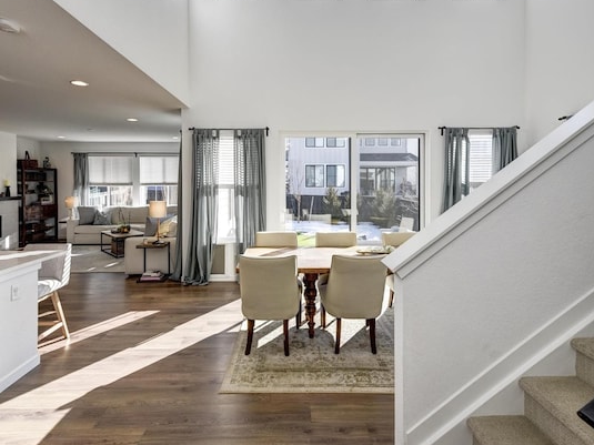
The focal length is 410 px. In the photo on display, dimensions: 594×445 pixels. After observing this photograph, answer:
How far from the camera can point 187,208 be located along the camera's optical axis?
577cm

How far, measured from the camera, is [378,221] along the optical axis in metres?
5.76

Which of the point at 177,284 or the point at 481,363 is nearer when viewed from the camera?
the point at 481,363

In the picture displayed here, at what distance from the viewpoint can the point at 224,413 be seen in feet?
7.86

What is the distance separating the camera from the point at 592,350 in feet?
5.20

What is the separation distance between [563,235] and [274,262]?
6.42ft

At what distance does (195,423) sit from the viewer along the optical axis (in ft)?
7.56

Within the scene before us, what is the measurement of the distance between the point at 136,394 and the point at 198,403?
1.43 ft

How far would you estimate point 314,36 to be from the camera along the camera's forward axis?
545cm

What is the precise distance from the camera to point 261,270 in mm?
3136

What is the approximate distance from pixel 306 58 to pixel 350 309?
12.1 ft

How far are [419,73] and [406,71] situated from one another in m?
0.17

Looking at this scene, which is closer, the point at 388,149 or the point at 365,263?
the point at 365,263

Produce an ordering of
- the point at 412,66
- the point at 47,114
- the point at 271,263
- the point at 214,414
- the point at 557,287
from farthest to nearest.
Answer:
the point at 47,114
the point at 412,66
the point at 271,263
the point at 214,414
the point at 557,287

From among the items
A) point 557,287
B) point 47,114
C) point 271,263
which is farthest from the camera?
point 47,114

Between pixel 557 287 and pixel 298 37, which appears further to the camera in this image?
pixel 298 37

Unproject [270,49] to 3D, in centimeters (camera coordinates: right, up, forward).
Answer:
(-35, 234, 548)

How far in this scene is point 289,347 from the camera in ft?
11.0

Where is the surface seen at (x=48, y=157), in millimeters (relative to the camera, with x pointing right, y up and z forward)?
(-6220, 1648, 10534)

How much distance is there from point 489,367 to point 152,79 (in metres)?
4.10

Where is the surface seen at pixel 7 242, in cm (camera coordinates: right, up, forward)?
(-601, -41, 879)

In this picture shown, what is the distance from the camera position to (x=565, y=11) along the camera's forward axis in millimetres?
4545

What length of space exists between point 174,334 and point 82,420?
4.50ft
